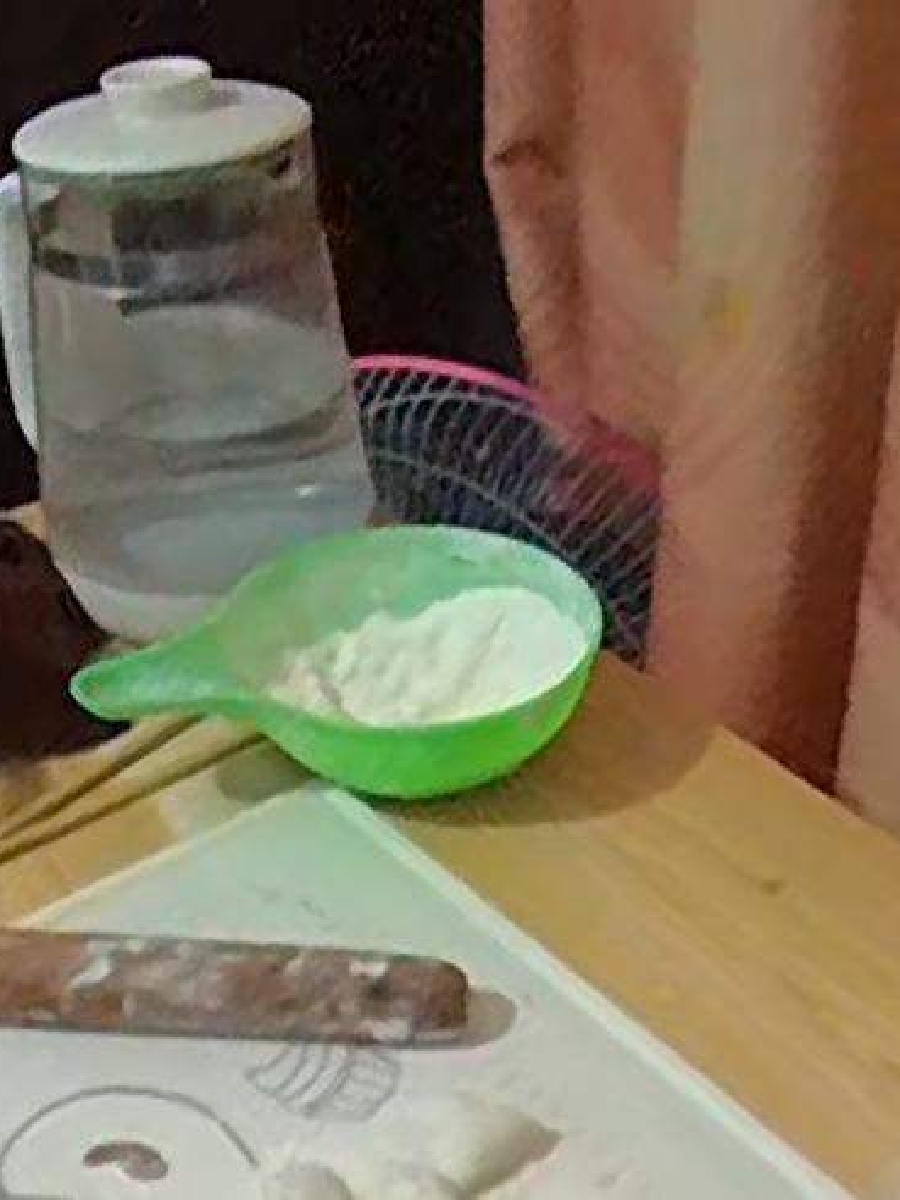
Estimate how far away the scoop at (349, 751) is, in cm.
66.7
